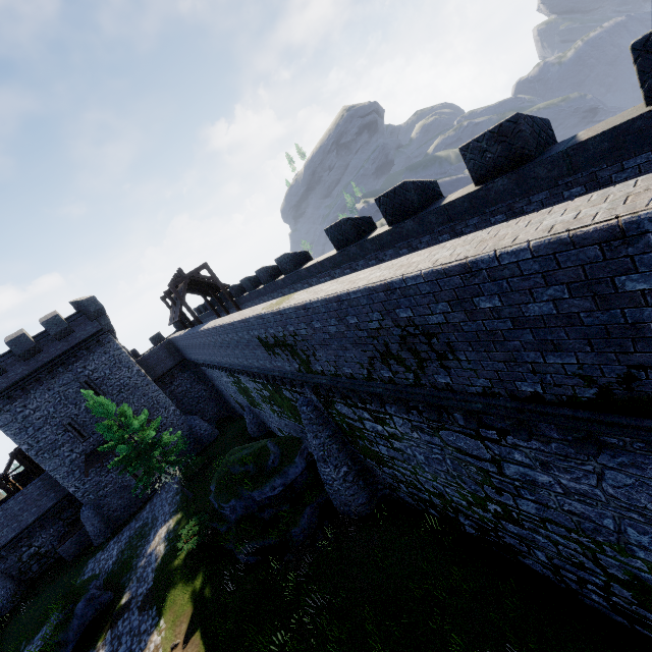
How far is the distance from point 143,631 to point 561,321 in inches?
892

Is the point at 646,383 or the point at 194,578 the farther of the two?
the point at 194,578

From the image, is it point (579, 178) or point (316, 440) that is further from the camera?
point (316, 440)

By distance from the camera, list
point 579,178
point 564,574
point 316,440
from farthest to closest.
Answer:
point 316,440, point 564,574, point 579,178

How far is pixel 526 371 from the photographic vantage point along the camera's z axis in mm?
4551

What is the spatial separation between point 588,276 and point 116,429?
26067 millimetres

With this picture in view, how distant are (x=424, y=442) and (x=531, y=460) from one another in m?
3.09

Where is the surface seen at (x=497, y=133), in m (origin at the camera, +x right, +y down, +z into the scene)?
(3.57, -3.99, 6.78)

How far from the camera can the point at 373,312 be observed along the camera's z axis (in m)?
6.17

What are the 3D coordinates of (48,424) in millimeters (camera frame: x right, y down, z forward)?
(-22314, 7902, 26203)

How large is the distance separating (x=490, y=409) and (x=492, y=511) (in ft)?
17.0

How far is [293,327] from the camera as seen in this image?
924 centimetres

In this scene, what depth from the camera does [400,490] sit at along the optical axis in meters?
13.3

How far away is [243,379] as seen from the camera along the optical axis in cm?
2173

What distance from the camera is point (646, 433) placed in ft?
13.1

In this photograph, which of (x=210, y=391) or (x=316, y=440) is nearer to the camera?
(x=316, y=440)

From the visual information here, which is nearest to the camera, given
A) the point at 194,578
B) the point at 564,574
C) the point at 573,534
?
the point at 573,534

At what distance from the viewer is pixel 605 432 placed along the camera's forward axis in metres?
4.35

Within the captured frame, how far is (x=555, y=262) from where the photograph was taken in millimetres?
3412

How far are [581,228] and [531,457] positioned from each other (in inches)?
201

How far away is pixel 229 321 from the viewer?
1363 centimetres

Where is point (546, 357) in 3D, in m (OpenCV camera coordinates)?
(2.83, 0.40, 4.19)

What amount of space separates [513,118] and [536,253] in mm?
4671
